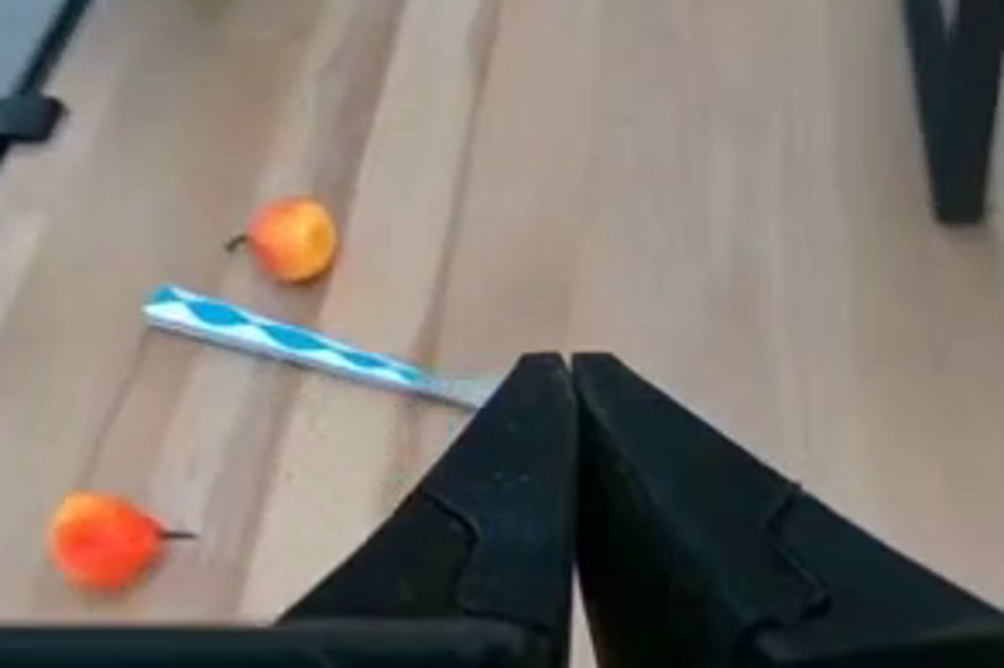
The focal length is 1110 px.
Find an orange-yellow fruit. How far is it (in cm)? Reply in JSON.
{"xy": [292, 224], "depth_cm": 41.4}
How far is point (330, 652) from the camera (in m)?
0.034
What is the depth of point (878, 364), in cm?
34.6
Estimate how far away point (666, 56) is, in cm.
46.1
